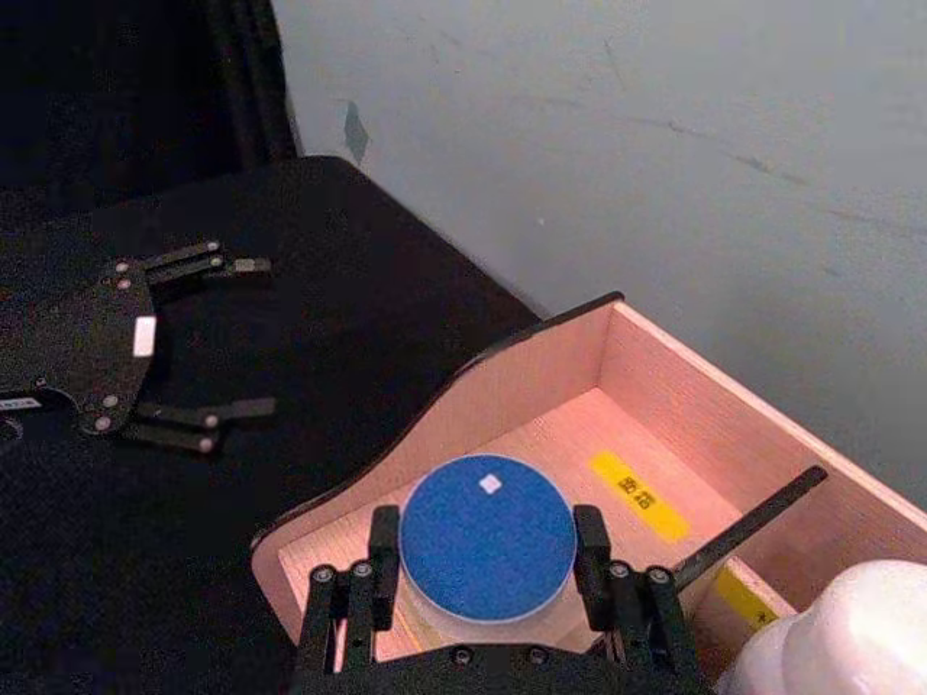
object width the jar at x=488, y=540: 46 mm
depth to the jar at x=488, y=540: 152 mm
